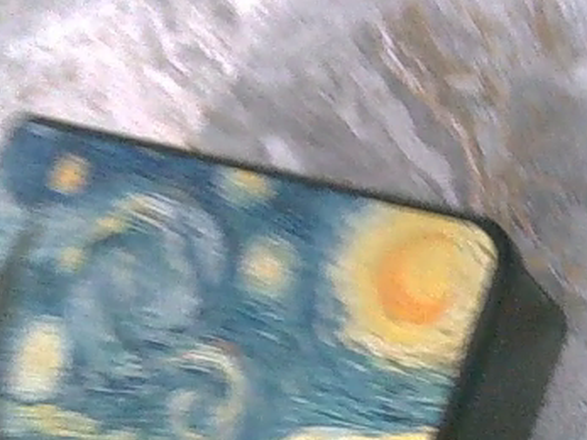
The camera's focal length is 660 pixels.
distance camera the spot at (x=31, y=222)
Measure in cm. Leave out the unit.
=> 28.0
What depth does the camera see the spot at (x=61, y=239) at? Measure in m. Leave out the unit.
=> 0.265
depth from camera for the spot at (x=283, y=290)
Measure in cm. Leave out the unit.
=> 19.7
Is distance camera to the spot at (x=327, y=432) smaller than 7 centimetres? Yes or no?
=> no
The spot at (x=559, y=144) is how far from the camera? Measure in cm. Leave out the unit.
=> 25.4
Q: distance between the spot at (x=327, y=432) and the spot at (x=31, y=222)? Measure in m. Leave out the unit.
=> 0.165
